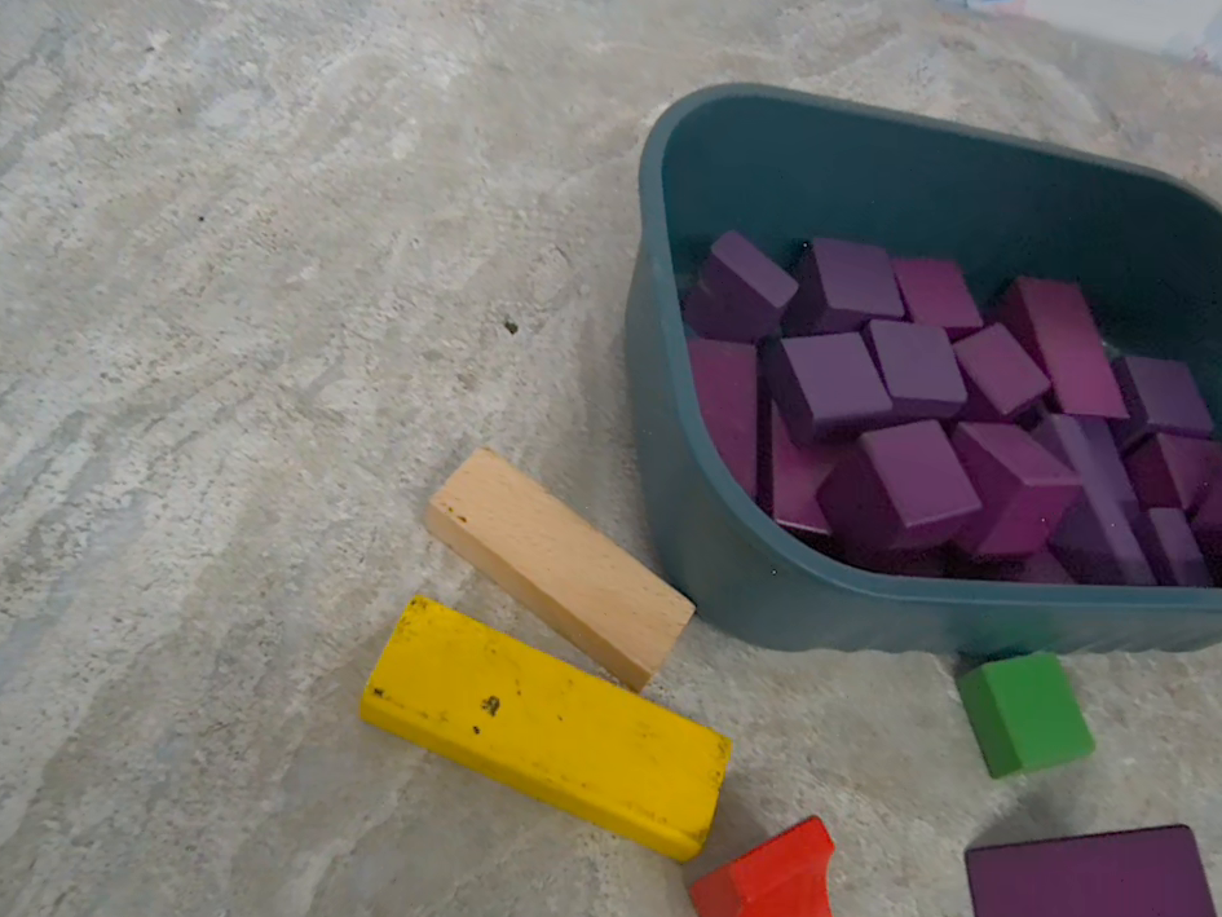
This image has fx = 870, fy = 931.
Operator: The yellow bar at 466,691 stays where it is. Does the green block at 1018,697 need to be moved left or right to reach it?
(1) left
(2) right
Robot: 1
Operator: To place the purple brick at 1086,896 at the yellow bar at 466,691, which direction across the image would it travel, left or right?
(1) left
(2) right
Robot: 1
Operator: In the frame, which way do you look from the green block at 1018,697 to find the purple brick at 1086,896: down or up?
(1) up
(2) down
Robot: 2
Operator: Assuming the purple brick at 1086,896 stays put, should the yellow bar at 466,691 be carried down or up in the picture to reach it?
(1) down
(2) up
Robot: 1
